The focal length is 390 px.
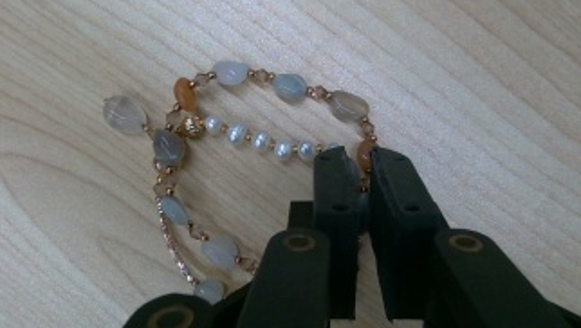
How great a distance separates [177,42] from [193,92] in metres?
0.02

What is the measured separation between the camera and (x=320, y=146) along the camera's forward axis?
11.4cm

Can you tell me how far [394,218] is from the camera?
7.3 cm

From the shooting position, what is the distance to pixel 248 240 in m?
0.12

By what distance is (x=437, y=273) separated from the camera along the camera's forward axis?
0.07 meters

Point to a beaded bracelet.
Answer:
(240, 132)

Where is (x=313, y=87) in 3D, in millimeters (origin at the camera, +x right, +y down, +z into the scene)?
(7, -22, 114)

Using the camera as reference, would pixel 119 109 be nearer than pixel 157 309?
No

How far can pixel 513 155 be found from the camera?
110 millimetres

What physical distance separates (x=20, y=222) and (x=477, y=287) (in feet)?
0.41

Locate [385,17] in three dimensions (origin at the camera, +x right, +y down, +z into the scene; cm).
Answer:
(2.8, -4.3, 11.2)

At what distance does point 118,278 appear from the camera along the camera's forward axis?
120 millimetres

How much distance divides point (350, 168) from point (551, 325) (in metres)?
0.05

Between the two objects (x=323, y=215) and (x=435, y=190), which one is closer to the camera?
(x=323, y=215)

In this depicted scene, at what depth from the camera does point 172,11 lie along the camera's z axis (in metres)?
0.12

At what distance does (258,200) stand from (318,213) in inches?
1.71

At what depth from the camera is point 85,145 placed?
11.9 centimetres
